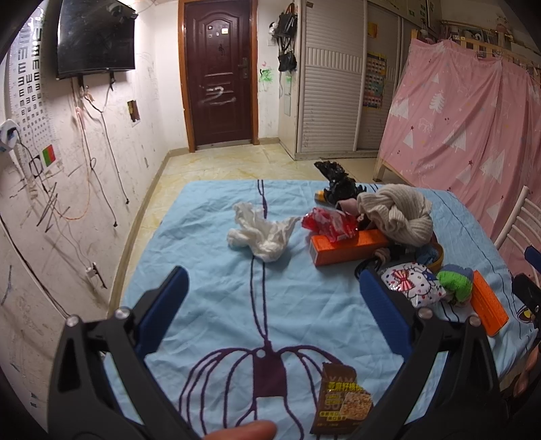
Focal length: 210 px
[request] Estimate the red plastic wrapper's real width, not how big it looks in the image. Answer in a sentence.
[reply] A grasp on the red plastic wrapper requires a jaw opening of about 31 mm.
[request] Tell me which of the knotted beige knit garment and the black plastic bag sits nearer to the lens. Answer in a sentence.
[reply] In the comparison between the knotted beige knit garment and the black plastic bag, the closer to the camera is the knotted beige knit garment.
